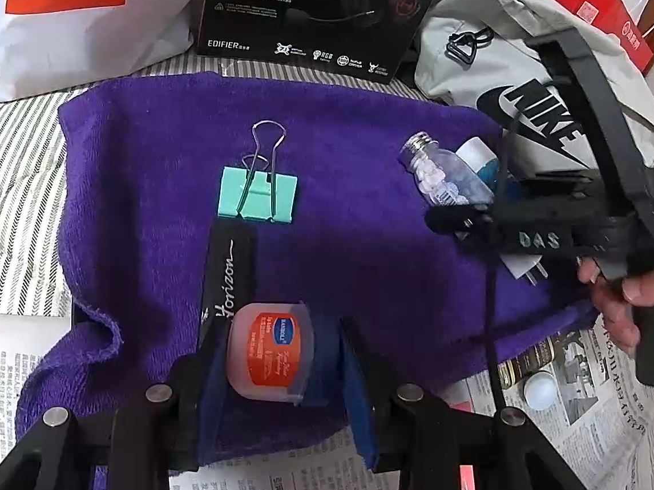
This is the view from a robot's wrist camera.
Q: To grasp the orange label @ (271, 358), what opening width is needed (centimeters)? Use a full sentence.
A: The span of the orange label @ (271, 358) from edge to edge is 1.6 cm.
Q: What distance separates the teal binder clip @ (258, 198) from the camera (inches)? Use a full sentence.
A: Measured from the camera, the teal binder clip @ (258, 198) is 7.5 in away.
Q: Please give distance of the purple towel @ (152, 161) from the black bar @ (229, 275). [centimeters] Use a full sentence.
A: The distance from the purple towel @ (152, 161) to the black bar @ (229, 275) is 9.0 cm.
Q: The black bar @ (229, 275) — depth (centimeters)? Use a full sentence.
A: In this image, the depth of the black bar @ (229, 275) is roughly 16.2 cm.
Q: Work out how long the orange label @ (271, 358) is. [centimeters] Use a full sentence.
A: At its longest, the orange label @ (271, 358) measures roughly 2.3 cm.
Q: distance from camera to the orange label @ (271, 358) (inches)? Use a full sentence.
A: The depth of the orange label @ (271, 358) is 4.1 in.
